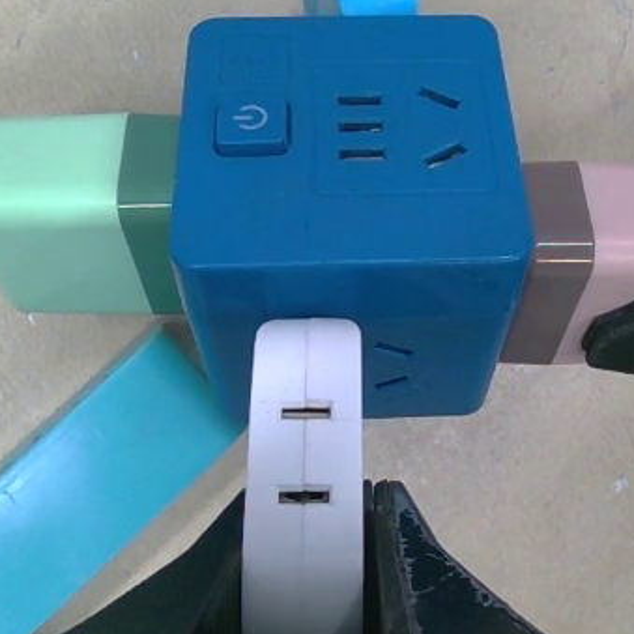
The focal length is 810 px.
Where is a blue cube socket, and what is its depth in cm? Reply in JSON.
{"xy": [356, 223], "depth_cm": 13.0}
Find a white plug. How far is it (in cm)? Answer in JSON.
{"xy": [307, 391], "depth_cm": 11.8}
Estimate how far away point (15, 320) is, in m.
0.21
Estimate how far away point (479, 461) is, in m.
0.26
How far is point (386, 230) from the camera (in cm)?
12.9
